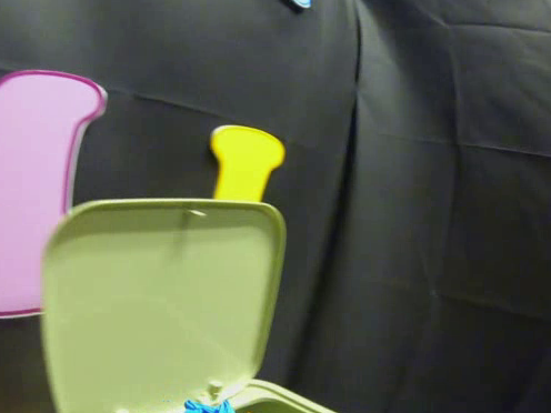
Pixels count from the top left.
Give the depth of the spot at (327, 128) relative to the camera. Reply in plain English.
The camera depth at the spot at (327, 128) is 66.0 centimeters.

Give the depth of the spot at (63, 308) relative to the camera. Reply in plain English.
The camera depth at the spot at (63, 308) is 16.4 centimeters.

Give the depth of the spot at (277, 41) relative to the camera. Reply in plain English.
The camera depth at the spot at (277, 41) is 55.0 centimeters.

Give the depth of the spot at (336, 321) relative to the camera. Reply in plain English.
The camera depth at the spot at (336, 321) is 66.7 centimeters.

Give the depth of the spot at (207, 169) relative to the camera. Reply in plain English.
The camera depth at the spot at (207, 169) is 46.6 centimeters.

Give the depth of the spot at (257, 37) relative to the camera. Reply in plain English.
The camera depth at the spot at (257, 37) is 52.0 centimeters.

